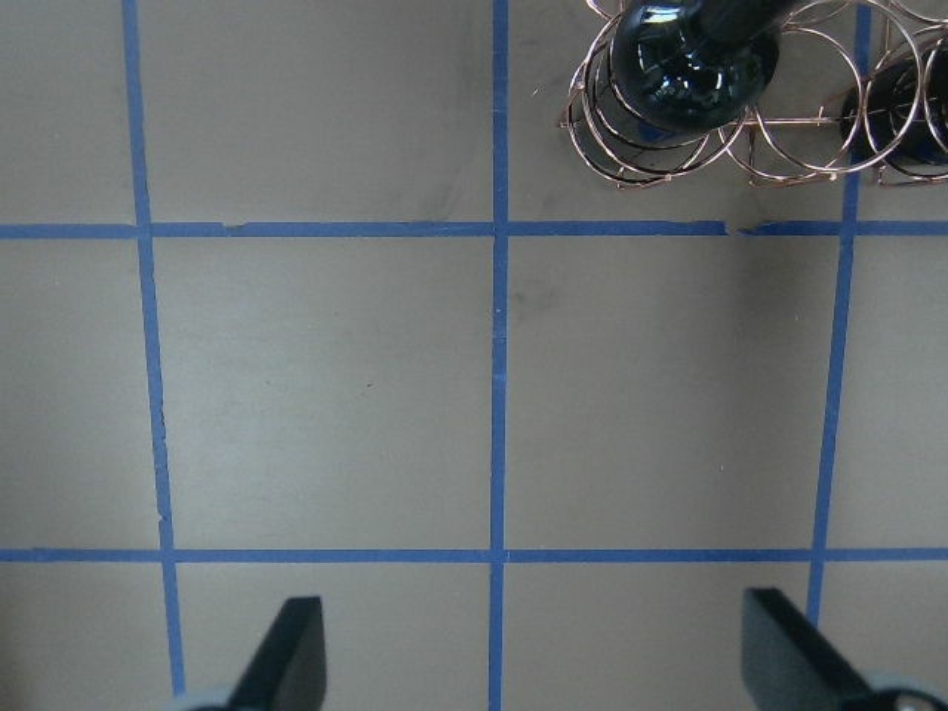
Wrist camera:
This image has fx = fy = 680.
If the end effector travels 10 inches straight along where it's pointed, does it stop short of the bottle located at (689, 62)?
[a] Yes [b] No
b
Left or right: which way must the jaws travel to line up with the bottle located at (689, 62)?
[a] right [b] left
a
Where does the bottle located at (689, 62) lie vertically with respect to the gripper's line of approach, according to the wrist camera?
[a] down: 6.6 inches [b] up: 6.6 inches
b
